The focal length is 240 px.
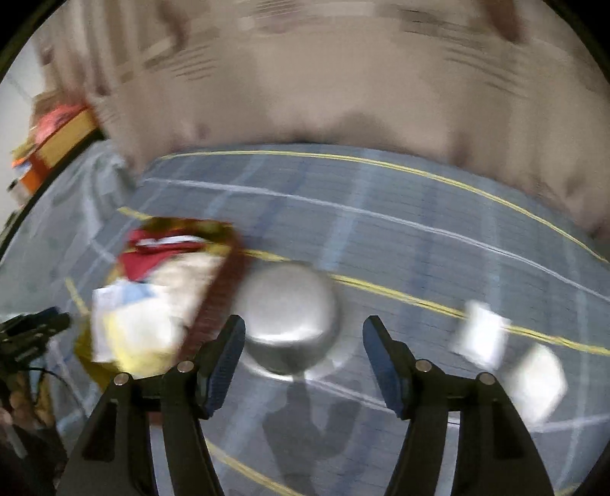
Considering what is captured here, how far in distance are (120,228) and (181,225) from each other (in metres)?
0.250

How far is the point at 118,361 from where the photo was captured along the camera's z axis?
0.486 feet

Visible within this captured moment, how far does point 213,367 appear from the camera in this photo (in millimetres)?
73

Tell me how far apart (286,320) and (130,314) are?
15.3 cm

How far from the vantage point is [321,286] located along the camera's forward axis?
0.673 feet

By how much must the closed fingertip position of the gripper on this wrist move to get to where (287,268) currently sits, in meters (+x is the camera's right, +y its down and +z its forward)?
(-0.017, -0.028, 0.091)

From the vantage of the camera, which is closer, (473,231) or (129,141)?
(473,231)

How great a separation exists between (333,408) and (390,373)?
0.440ft

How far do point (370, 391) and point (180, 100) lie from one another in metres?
0.669

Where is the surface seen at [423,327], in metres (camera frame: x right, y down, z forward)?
(0.120, 0.068, 0.206)

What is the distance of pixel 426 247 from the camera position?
261 mm

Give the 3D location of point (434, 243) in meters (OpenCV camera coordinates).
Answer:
(0.163, -0.020, 0.262)

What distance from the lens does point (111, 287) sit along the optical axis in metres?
0.195

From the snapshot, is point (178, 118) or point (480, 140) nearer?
point (480, 140)

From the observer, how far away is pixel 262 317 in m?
0.195

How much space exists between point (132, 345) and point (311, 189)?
31.1 cm

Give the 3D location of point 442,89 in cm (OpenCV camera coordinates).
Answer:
(20.4, -25.0, 23.1)

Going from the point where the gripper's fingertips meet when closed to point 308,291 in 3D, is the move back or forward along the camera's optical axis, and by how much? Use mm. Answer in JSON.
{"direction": "forward", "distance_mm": 74}

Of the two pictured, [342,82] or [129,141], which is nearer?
[342,82]

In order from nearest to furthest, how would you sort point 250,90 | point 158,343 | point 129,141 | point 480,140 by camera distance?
point 158,343
point 480,140
point 250,90
point 129,141

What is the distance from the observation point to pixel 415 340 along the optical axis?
0.657 ft

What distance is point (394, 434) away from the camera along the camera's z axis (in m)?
0.150

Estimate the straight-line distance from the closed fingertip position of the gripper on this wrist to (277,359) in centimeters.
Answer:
8.4

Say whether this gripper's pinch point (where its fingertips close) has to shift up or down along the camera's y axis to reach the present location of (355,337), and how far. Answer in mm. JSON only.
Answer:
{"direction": "down", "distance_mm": 39}

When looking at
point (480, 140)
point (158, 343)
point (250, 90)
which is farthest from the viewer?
point (250, 90)

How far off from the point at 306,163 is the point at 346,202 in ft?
0.399

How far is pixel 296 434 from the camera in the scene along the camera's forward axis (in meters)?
0.164
